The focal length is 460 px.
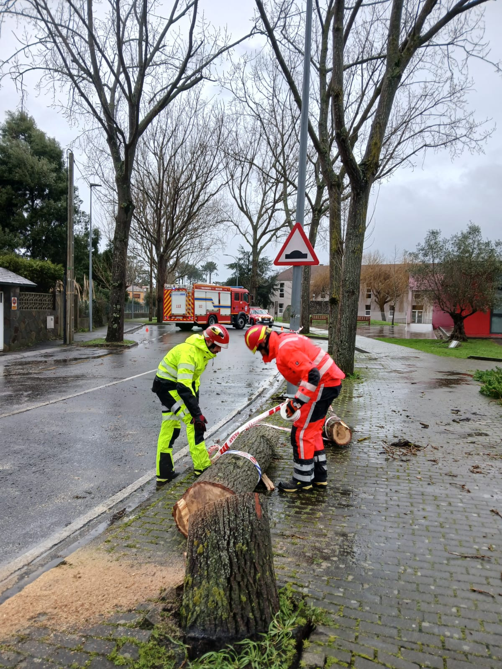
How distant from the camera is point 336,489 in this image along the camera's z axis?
4.43 meters

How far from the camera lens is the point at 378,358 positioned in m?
16.7

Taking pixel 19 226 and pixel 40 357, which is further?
pixel 19 226

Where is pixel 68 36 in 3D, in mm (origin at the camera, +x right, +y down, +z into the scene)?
(-6454, -10559, 16422)

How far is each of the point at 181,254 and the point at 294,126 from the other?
76.6 feet

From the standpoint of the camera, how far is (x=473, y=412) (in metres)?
7.94

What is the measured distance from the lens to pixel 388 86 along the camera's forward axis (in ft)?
32.8

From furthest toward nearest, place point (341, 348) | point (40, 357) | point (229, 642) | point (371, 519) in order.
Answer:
1. point (40, 357)
2. point (341, 348)
3. point (371, 519)
4. point (229, 642)

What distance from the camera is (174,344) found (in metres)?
20.0

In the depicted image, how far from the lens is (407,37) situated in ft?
32.2

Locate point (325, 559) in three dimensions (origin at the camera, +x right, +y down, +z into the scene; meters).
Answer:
(0.50, 1.52, 3.13)

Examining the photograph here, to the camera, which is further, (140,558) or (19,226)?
(19,226)

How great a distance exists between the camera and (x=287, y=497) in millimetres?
4234

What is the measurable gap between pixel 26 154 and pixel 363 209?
2646cm

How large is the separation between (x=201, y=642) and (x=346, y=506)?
2058 millimetres

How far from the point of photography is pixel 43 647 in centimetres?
233

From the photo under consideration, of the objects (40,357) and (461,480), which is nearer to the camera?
(461,480)

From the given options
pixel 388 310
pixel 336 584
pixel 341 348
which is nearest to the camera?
pixel 336 584

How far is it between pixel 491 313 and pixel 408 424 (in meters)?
26.5

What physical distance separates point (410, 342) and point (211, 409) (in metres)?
20.6

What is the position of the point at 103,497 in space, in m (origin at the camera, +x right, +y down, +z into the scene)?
(-1.38, 1.53, 4.34)

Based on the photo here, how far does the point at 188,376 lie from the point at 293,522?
172cm

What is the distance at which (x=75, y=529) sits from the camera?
3.71 metres
